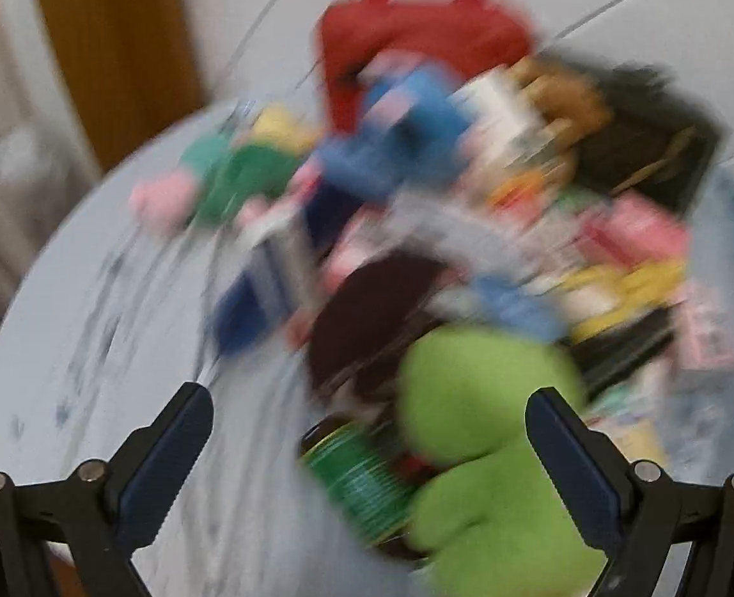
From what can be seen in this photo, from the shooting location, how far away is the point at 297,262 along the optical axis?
29.0 cm

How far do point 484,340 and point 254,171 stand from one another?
290mm

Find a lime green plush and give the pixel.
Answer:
(483, 420)

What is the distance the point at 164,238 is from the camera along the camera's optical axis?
0.459m

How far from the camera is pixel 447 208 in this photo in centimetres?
28.7

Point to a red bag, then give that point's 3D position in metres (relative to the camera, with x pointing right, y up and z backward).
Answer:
[419,17], at (0.061, 0.323, -0.367)

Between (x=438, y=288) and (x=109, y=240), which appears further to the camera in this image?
(x=109, y=240)

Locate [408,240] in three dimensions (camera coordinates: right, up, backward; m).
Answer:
(0.030, 0.042, -0.278)

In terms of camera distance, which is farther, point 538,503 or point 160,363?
point 160,363

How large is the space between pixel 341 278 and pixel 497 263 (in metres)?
0.128

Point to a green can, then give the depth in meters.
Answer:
(361, 475), 0.246 meters

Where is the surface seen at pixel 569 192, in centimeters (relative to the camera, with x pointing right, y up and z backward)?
(26.5, 13.5, -45.0)

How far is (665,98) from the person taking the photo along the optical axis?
1.119ft

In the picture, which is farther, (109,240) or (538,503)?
(109,240)

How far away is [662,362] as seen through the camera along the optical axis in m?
0.274

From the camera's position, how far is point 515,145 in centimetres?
35.1

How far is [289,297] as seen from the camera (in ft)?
1.020

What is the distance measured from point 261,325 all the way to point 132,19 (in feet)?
2.431

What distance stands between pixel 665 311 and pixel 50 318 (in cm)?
66.5

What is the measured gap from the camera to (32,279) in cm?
43.0
